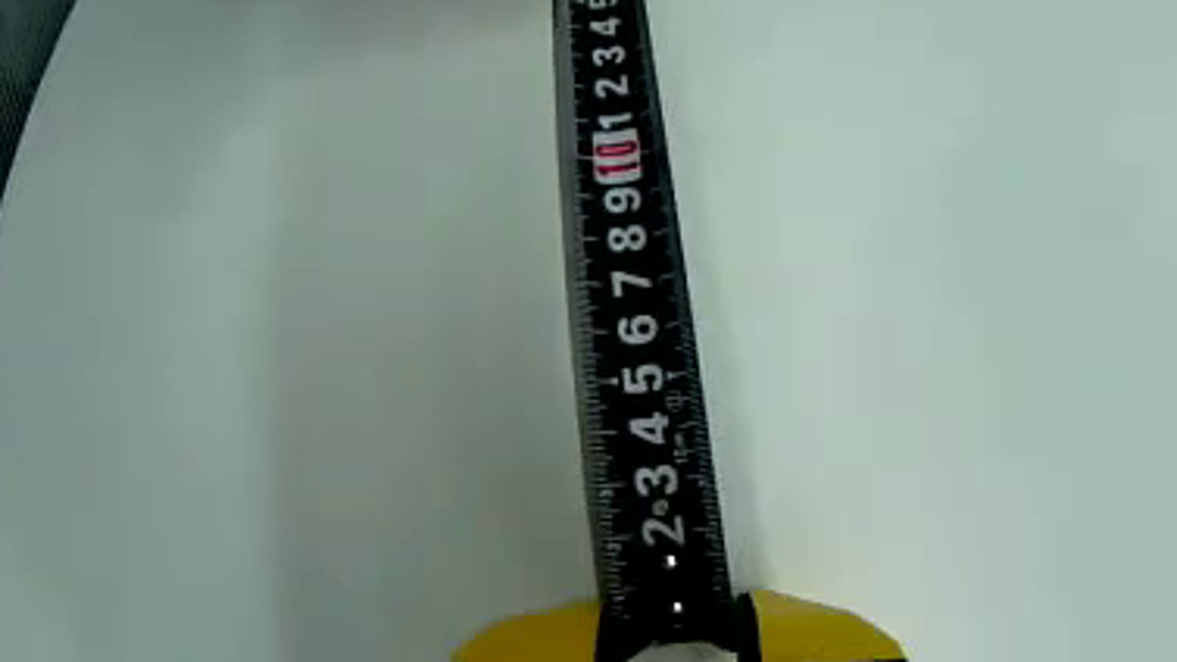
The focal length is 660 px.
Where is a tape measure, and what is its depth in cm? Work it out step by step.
Location: (644, 419)
Edges: (568, 284), (683, 267)
Apparent size = √((683 − 568)² + (284 − 267)²) = 116 px
Real size ≈ 2.3 cm
Depth = focal length × real size / apparent size = 660 × 2.3 / 116 = 13.1 cm
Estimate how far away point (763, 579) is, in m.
0.123
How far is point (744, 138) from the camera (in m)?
0.154
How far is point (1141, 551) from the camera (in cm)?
12.0
